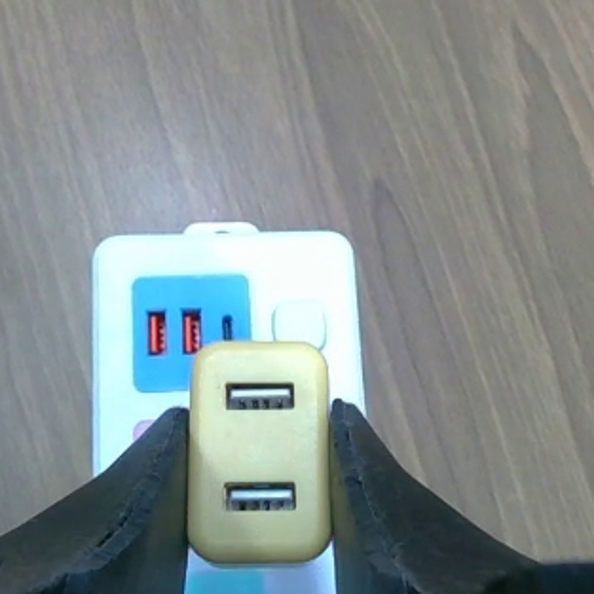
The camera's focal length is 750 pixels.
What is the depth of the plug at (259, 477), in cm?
13.3
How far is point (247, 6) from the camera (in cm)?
27.8
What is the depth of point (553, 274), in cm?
26.6
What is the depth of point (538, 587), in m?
0.03
